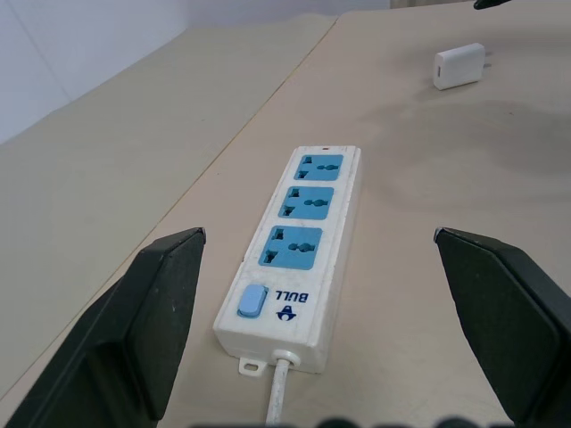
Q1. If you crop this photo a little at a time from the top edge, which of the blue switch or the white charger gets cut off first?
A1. the white charger

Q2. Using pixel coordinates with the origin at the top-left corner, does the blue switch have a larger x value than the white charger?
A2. no

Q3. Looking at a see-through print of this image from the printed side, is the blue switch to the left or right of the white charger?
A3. left

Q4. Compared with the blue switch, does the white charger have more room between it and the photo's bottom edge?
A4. yes

